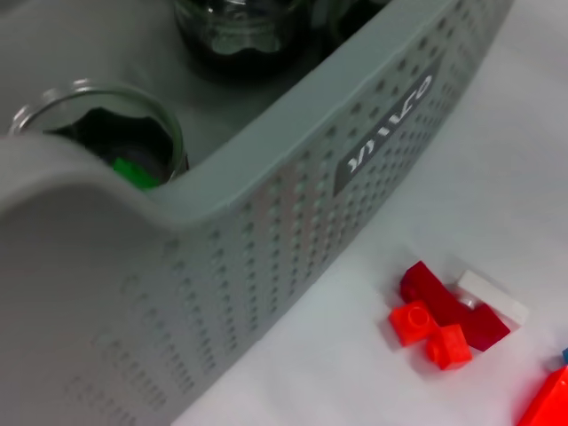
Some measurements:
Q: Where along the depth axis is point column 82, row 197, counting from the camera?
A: 6.8 centimetres
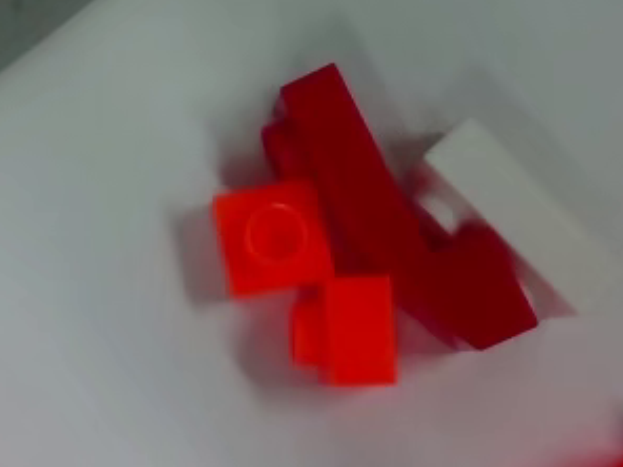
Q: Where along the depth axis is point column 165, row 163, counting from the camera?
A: 19.6 centimetres
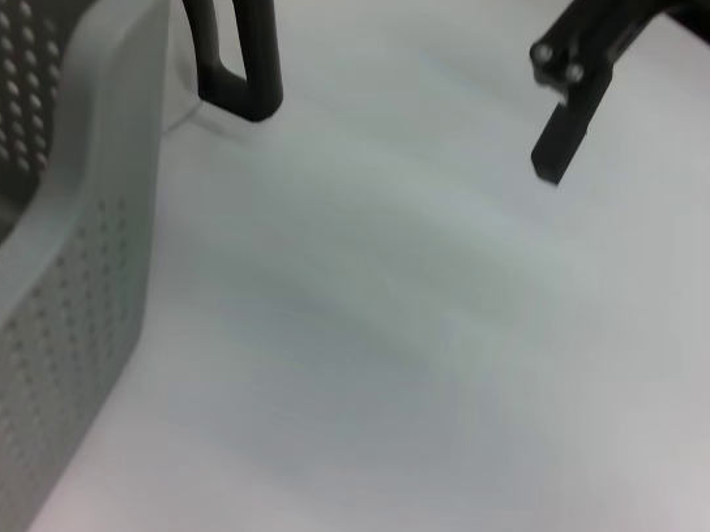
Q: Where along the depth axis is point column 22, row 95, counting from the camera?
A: 28.8 centimetres
